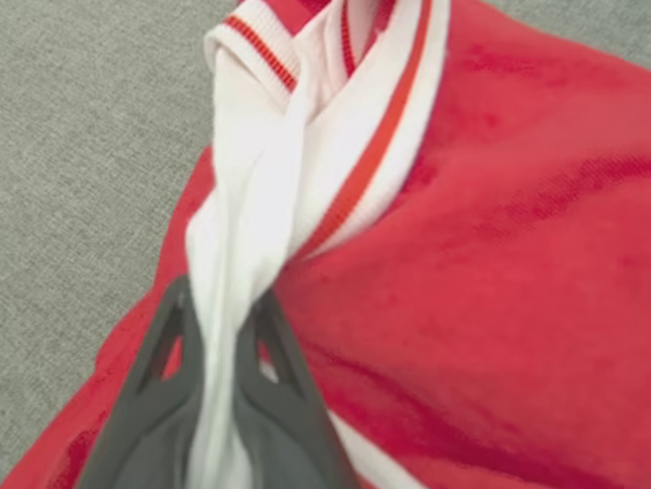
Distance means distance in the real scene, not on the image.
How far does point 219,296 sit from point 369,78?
0.047m

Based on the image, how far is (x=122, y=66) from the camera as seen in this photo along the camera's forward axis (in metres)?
0.220

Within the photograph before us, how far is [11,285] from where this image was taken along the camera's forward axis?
18.1 cm

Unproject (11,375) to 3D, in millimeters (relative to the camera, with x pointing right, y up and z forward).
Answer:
(-84, -36, 168)

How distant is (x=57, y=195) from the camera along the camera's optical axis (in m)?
0.195

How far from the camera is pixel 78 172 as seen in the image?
0.651 feet

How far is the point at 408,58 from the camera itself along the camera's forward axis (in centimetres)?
11.5

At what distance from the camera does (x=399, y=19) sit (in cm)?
11.6

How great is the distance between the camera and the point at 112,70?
0.720ft

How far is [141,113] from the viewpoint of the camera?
0.207m

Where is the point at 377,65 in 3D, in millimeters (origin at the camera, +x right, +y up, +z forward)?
(9, 30, 115)

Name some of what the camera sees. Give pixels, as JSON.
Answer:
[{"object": "white sleeve fabric", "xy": [261, 161]}]
